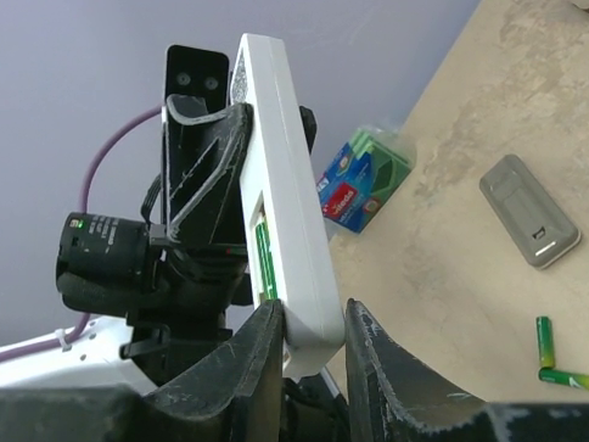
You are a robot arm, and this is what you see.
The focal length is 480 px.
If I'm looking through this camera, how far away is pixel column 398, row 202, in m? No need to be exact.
0.63m

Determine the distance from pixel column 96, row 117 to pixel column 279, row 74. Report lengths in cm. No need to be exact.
50cm

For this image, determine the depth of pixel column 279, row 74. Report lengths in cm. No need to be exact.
20cm

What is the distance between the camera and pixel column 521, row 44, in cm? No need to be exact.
56cm

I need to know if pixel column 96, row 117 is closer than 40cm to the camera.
No

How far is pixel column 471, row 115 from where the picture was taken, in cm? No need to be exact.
59cm

